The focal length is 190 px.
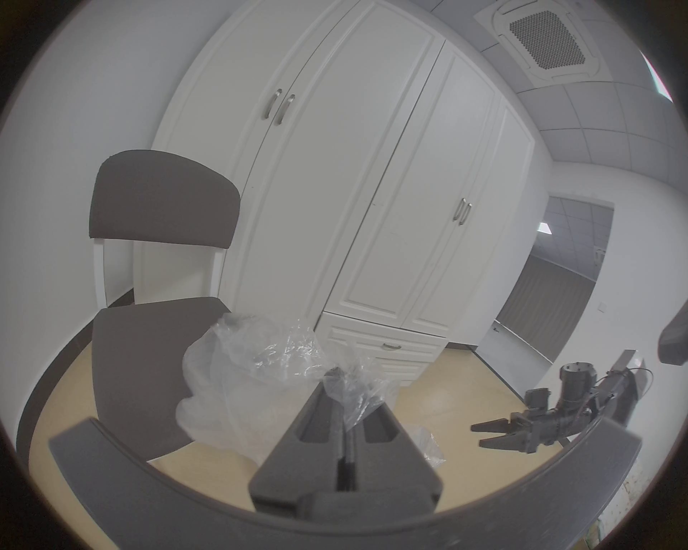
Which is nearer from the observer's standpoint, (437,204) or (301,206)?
(301,206)

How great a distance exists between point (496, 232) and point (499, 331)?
19.432 feet

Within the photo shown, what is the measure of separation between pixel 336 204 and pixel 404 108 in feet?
1.434

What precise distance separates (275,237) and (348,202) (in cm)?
26.7

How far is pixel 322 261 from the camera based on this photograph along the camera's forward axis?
65.1 cm

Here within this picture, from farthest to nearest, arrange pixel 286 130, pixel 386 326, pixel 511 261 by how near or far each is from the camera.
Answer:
pixel 511 261 > pixel 386 326 > pixel 286 130

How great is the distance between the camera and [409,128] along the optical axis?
52.9 centimetres

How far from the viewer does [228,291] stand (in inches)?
24.04

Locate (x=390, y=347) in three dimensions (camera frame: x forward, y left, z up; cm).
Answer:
(87.3, -23.2, -35.5)

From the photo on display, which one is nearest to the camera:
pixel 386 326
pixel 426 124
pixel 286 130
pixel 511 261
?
pixel 286 130

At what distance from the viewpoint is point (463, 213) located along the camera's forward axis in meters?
0.700

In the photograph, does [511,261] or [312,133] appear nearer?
[312,133]

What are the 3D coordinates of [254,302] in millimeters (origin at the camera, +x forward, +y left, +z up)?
(650, 332, -98)

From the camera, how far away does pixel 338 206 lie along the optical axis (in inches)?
23.22

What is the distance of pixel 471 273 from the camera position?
2.774 ft

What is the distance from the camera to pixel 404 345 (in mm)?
896

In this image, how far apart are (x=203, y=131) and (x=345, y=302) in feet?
2.582

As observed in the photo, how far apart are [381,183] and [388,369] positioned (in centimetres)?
92.6

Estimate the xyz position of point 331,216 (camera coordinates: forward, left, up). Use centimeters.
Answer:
(59.8, 4.0, 19.6)

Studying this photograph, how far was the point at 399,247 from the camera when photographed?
0.697m

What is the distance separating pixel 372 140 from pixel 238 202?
46.7 cm

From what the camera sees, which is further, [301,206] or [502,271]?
[502,271]

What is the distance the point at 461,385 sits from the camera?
52.31 inches
